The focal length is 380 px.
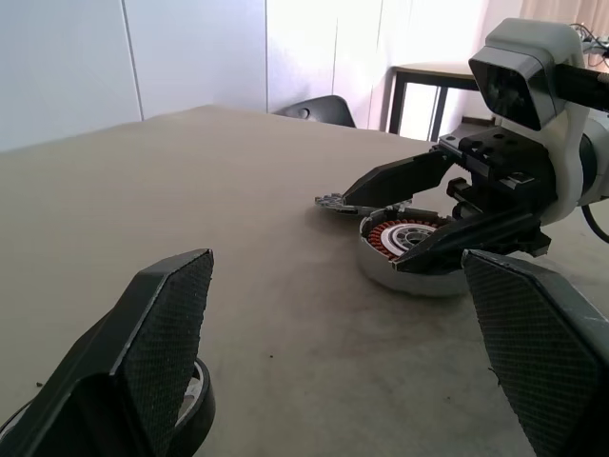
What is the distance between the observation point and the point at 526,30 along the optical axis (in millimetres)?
177

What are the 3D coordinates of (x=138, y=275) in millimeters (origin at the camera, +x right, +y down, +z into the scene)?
(-33, 9, 76)

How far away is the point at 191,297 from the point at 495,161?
17.9 cm

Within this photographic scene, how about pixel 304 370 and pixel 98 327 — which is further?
pixel 304 370

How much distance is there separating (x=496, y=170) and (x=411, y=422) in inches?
5.27

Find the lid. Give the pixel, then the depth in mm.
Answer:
[328,201], 325 mm

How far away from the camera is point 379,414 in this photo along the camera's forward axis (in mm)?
165

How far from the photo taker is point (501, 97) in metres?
0.195

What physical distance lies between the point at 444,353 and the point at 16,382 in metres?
0.215

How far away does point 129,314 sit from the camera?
66 millimetres

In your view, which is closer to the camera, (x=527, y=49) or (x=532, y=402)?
(x=532, y=402)

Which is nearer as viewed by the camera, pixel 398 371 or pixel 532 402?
pixel 532 402

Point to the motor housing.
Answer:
(409,243)

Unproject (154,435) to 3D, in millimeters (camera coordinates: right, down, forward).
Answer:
(-26, 36, 67)

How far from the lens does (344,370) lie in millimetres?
186

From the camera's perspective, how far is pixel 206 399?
5.60 inches

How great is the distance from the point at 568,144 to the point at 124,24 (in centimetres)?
72.7

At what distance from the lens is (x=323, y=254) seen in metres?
0.286

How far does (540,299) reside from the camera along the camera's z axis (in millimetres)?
70
